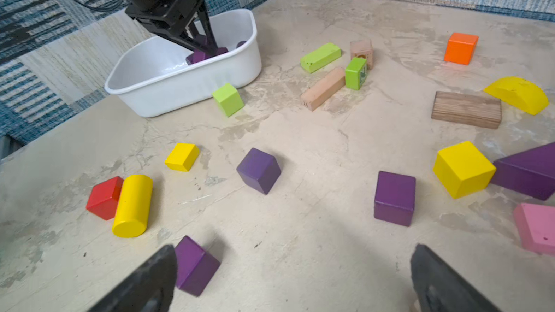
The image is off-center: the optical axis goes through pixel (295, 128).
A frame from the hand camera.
Query: Determine the 3D coordinates of the purple bar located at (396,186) in the camera frame, defined as x right, y down, z forward, and express them in centimeters.
Result: (8.4, 4.6, 19.7)
